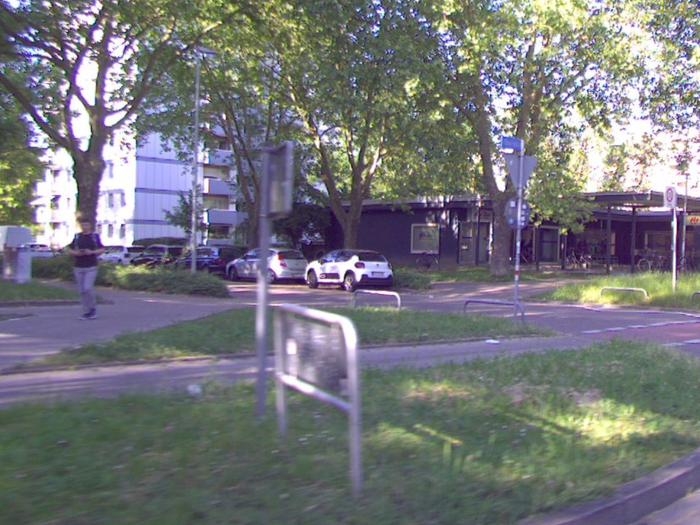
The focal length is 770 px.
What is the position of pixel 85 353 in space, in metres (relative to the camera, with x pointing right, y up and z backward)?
(-3.04, -1.02, -9.60)

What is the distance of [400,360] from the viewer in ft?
32.3

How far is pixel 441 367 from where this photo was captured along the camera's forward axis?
8.64 meters

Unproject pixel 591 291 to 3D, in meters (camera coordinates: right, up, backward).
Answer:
(7.31, -0.84, -22.65)

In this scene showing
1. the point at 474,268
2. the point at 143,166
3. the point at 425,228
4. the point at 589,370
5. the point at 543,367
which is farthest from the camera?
the point at 143,166

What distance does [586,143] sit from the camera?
64780mm

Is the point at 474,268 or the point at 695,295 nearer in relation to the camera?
the point at 695,295

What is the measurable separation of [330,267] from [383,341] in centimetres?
1706

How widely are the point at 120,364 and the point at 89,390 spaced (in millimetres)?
1530

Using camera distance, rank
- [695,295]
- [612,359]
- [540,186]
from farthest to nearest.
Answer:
[540,186]
[695,295]
[612,359]

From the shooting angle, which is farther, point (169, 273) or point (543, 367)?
point (169, 273)

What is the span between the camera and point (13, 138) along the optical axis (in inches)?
2086

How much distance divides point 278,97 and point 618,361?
35120mm

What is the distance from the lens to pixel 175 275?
23540 millimetres

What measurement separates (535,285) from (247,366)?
19878 millimetres

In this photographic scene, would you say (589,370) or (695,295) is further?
(695,295)

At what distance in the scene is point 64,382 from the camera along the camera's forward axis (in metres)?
7.35

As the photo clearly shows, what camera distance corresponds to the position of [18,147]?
56110 mm

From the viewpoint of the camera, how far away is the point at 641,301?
20.7 m

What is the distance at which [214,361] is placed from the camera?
7.46 meters

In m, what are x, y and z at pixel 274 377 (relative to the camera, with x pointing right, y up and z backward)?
(-0.74, -1.13, -8.11)

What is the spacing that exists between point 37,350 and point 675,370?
7869 millimetres

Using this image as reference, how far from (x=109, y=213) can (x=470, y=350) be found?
69851 mm
